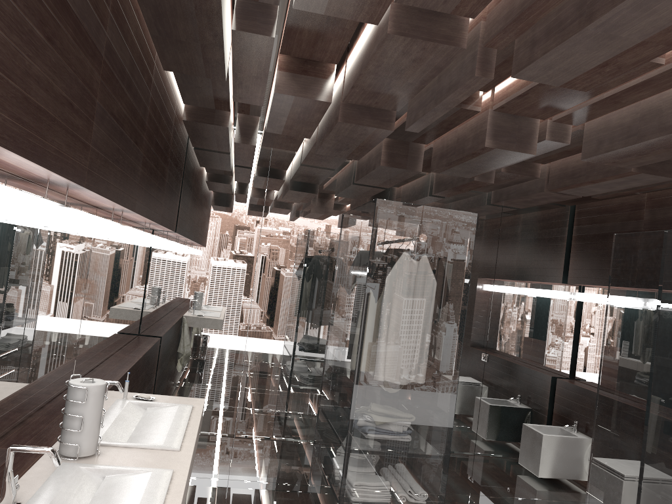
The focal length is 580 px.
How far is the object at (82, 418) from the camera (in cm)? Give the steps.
Edge pixels: (87, 378), (76, 458)
True size: about 28.2 cm
Size in pixels = sqrt((87 - 76)^2 + (458 - 378)^2) = 81 px
Depth = focal length * true size / size in pixels = 580 * 28.2 / 81 = 201.9 cm
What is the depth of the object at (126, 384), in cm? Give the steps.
Edge pixels: (128, 372), (125, 399)
True size: about 13.6 cm
Size in pixels = sqrt((128 - 125)^2 + (399 - 372)^2) = 27 px
Depth = focal length * true size / size in pixels = 580 * 13.6 / 27 = 292.1 cm
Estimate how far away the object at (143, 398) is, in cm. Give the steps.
Edge pixels: (133, 396), (154, 399)
True size: about 10.5 cm
Size in pixels = sqrt((154 - 133)^2 + (399 - 396)^2) = 21 px
Depth = focal length * true size / size in pixels = 580 * 10.5 / 21 = 290.0 cm
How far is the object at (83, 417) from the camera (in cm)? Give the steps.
Edge pixels: (88, 378), (75, 460)
True size: about 28.9 cm
Size in pixels = sqrt((88 - 75)^2 + (460 - 378)^2) = 83 px
Depth = focal length * true size / size in pixels = 580 * 28.9 / 83 = 202.0 cm
